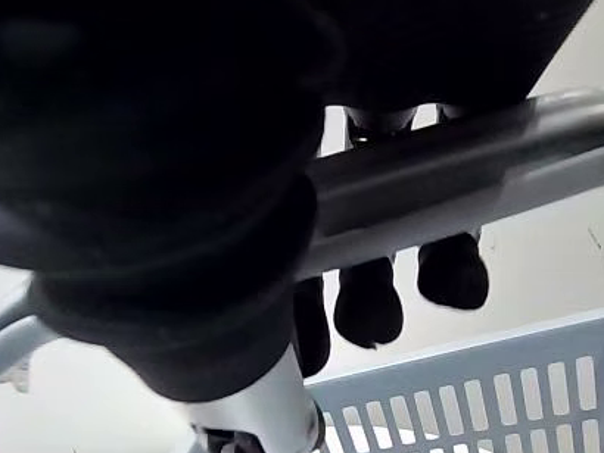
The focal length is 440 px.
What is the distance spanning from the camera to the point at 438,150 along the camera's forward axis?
0.078 metres

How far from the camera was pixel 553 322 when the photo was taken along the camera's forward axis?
0.235 meters

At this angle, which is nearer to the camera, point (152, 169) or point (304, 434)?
point (152, 169)

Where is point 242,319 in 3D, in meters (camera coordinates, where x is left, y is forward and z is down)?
(0.009, 0.065, 0.014)

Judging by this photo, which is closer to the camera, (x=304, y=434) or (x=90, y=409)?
(x=304, y=434)

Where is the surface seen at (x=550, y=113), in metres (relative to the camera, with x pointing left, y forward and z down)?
(-0.039, 0.073, -0.017)

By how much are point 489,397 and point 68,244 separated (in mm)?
268

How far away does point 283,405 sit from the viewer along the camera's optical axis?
94 mm

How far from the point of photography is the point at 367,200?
8.0 centimetres

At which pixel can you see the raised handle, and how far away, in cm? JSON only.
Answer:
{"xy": [498, 159], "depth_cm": 7.6}

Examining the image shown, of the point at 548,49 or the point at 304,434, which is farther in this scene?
the point at 304,434

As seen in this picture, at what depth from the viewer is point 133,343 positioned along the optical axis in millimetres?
62

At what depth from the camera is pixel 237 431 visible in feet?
0.313

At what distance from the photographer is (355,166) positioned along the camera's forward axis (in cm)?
8.0

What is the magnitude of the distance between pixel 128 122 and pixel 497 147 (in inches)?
2.25

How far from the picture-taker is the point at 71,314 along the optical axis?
0.192 ft

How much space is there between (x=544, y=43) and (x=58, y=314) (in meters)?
0.079
